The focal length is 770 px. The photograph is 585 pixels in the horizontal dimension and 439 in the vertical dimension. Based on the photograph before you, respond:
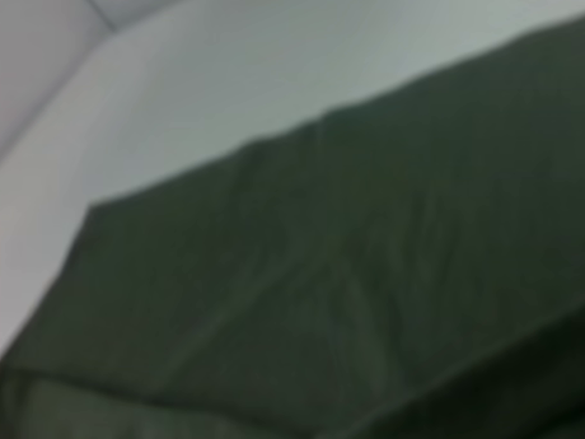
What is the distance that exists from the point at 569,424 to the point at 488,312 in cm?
7.3

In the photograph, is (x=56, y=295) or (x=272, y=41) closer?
(x=56, y=295)

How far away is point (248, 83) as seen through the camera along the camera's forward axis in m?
0.759

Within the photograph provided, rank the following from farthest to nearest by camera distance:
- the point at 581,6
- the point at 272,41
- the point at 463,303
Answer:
the point at 272,41 → the point at 581,6 → the point at 463,303

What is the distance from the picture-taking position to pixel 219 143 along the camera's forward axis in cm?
69.1

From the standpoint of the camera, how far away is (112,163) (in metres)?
0.810

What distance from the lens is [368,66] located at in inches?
24.80

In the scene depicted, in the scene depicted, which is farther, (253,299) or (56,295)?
(56,295)

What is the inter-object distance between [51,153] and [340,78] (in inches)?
18.17

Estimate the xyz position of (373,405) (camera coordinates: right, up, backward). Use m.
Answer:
(0.036, -0.084, -0.346)

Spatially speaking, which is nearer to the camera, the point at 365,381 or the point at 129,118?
the point at 365,381

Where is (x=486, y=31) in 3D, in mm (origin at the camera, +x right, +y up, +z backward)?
(142, 138, -559)

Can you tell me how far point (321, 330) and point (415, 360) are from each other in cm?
7.0

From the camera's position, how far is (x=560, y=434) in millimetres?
282

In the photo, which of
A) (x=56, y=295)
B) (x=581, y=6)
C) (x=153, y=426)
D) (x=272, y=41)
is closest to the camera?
(x=153, y=426)

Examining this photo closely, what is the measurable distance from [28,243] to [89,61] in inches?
20.00

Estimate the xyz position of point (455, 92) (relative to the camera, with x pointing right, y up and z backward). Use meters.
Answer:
(0.110, 0.086, -0.514)

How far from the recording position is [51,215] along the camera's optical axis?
0.800 meters

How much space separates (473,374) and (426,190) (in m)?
0.153

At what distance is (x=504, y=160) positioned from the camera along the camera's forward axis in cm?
42.8

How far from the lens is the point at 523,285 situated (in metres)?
0.346

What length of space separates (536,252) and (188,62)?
0.638 metres

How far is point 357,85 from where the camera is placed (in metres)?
0.615
